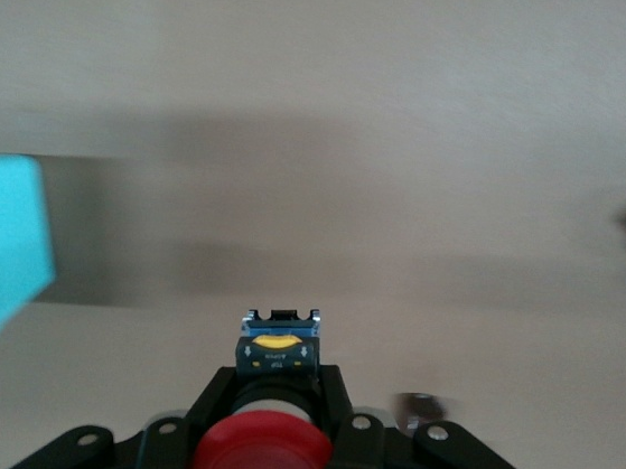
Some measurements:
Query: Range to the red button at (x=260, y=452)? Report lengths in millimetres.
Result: The camera is 107 millimetres from the red button at (x=260, y=452).
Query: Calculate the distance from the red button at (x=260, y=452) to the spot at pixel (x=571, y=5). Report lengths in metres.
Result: About 0.290 metres.
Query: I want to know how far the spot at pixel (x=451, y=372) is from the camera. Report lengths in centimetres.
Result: Looks like 32.6 centimetres.
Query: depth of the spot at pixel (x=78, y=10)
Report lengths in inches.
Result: Roughly 10.4 inches.
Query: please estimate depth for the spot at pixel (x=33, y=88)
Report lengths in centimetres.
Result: About 28.0 centimetres from the camera.
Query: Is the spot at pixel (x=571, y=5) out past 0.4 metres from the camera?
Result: No.
